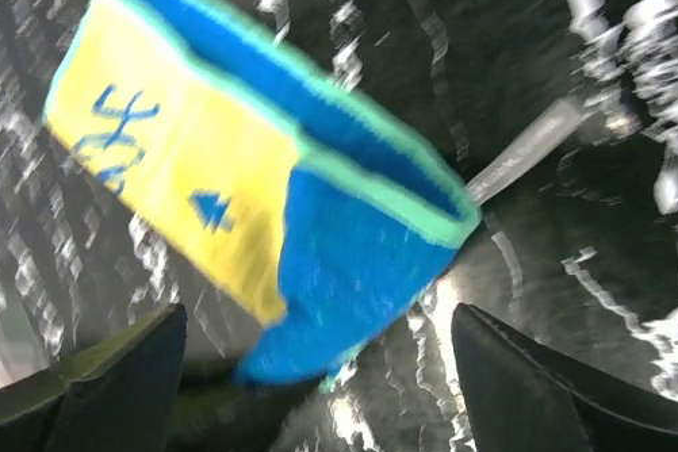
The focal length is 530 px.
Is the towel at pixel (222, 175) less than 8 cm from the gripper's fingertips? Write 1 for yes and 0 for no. 0
